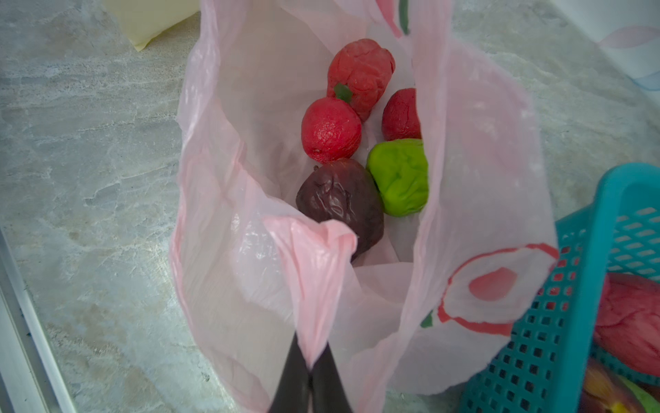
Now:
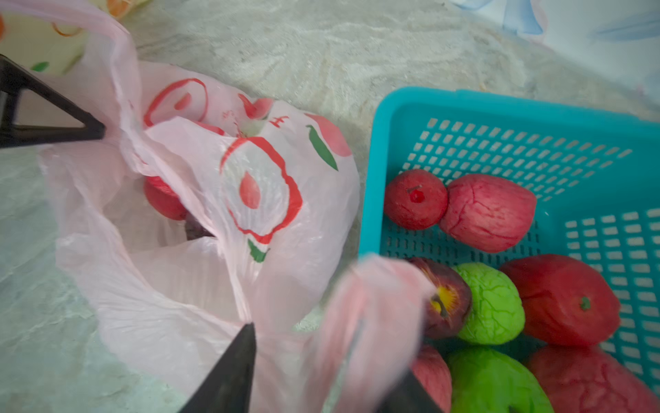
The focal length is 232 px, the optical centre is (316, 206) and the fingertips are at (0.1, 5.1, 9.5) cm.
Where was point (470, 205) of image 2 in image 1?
[645, 315]
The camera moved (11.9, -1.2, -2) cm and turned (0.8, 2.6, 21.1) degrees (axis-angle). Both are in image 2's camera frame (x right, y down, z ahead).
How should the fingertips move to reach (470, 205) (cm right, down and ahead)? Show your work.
Same point in image 1: (645, 315)
Lens distortion: small
Without the rotation = (645, 315) rotated by (-0.8, -2.6, -21.1) degrees = (632, 195)
Disparity in x = 632 - 470 = 162 px
Pixels from centre = 632 - 316 = 316 px
Depth = (focal length × move right - pixels from centre × move ahead) / disparity = (232 × 11.9 - 316 × (-2)) / 162 = (2760.8 - (-632)) / 162 = 3392.8 / 162 = 20.9 cm
Right of the camera ≈ 14.0 cm
Down from the camera ≈ 0.0 cm
From the fingertips = (right, down, depth) - fingertips = (14.0, 0.0, 20.9) - (0.1, 5.1, 9.5) = (13.9, -5.1, 11.4) cm
Between the fingers? no
